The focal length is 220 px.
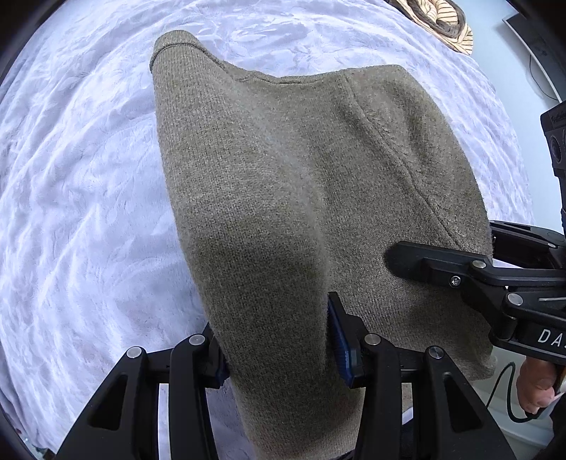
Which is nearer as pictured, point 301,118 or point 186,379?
point 186,379

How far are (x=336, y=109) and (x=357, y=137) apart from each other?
1.19 inches

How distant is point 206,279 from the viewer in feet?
0.248

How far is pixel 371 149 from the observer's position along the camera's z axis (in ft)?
0.491

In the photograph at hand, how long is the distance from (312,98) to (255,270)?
0.491 ft

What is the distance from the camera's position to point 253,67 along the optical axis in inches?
6.94

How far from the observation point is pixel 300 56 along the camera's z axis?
190 mm

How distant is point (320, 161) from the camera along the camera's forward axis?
0.143m

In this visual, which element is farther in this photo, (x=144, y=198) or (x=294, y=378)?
(x=144, y=198)

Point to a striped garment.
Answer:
[442, 21]

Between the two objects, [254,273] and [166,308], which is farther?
[166,308]

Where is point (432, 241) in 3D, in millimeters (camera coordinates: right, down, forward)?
(118, 1, 146)

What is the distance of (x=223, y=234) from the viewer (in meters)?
0.075

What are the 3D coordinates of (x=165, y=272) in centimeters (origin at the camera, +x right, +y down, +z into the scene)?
(-9.2, 2.4, 14.9)

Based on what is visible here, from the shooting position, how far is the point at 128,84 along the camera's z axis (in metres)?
0.144

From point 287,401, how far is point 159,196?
16.4cm

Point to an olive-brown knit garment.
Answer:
(283, 184)

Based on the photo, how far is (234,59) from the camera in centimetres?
17.1

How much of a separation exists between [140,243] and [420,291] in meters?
0.223
